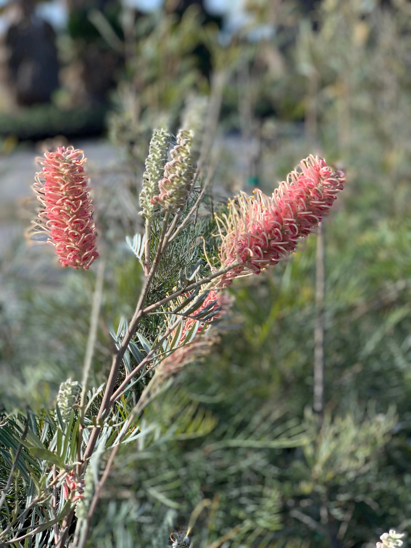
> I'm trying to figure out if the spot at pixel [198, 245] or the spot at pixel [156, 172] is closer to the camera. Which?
The spot at pixel [156, 172]
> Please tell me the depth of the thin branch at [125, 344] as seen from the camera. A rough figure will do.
~29in
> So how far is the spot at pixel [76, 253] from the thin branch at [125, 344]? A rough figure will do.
~4in
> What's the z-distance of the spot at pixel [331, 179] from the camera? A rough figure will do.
~27in
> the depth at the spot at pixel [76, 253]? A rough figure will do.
~29in
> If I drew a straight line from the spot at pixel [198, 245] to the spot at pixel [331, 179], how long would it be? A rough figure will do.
~8in
